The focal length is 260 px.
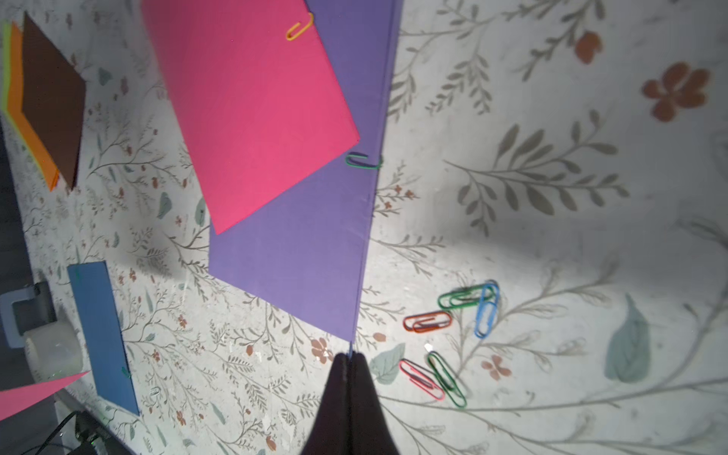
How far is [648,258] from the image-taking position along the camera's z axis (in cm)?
9.7

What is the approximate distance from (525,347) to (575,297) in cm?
3.1

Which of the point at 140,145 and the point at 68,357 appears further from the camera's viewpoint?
the point at 68,357

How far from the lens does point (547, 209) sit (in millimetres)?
110

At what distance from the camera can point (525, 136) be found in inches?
4.35

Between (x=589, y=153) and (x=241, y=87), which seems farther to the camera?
(x=241, y=87)

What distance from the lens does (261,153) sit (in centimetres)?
18.5

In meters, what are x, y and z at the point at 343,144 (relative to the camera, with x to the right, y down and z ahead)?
(-0.006, -0.044, 0.152)

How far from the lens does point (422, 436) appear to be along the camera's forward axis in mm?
153

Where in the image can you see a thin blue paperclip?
(350, 349)

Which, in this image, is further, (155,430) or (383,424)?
(155,430)

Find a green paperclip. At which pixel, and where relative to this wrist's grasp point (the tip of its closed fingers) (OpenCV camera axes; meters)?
(363, 160), offset (0.006, -0.084, 0.053)

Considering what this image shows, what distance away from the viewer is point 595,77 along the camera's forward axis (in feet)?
0.321

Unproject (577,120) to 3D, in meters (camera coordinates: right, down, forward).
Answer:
(0.090, -0.038, 0.102)

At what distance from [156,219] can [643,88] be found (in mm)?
359

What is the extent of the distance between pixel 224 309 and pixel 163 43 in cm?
22.5

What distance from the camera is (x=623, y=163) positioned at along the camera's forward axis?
9.7 centimetres

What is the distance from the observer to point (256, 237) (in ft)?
0.652

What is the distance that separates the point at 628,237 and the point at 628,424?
2.91 inches
